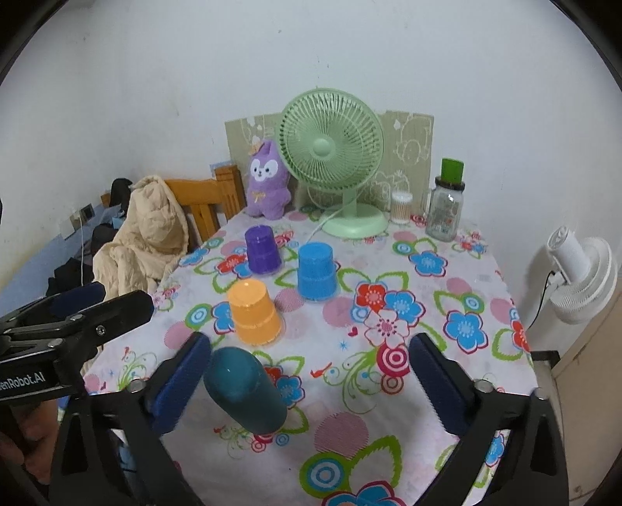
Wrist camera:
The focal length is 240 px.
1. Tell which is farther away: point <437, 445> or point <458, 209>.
Point <458, 209>
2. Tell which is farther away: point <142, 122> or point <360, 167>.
Point <142, 122>
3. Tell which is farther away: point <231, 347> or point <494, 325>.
Point <494, 325>
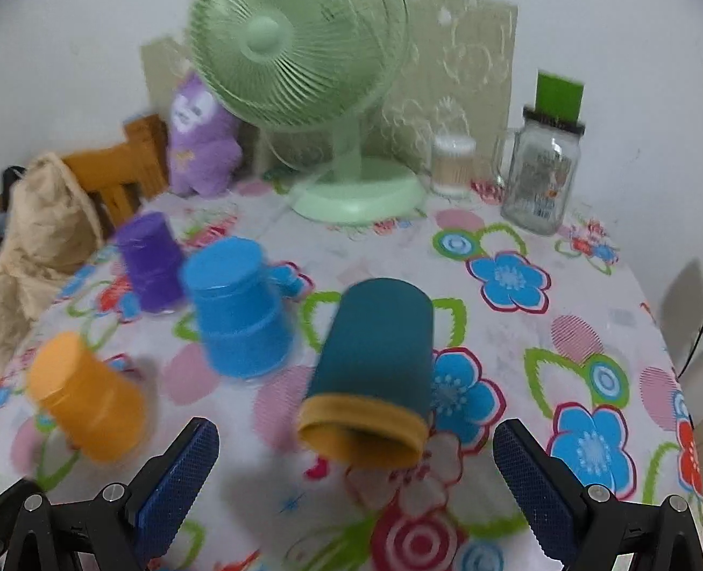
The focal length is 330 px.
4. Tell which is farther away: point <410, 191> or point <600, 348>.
Point <410, 191>
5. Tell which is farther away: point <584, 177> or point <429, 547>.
Point <584, 177>
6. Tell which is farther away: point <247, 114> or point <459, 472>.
Point <247, 114>
